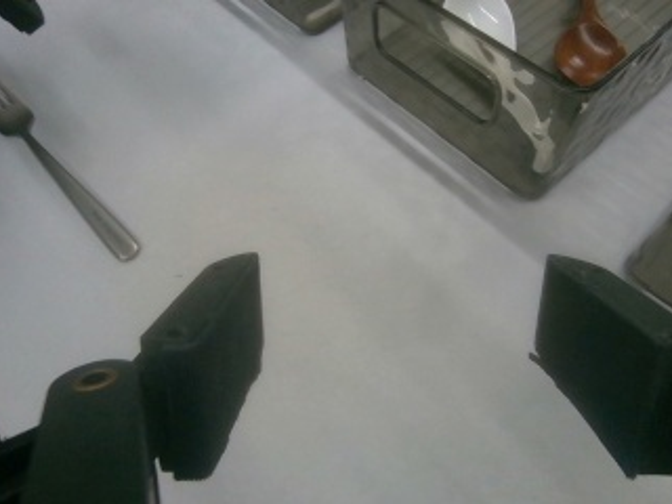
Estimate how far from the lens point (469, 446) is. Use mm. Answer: Estimated at 184 millimeters.
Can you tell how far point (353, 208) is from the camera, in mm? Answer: Looks like 243 millimeters.
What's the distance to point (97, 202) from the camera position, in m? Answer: Point (97, 202) sits about 0.262 meters away.
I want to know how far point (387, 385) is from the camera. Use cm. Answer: Point (387, 385) sits about 19.9 centimeters away.
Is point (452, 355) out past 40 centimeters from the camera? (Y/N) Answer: N.
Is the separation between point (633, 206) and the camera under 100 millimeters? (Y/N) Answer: N.
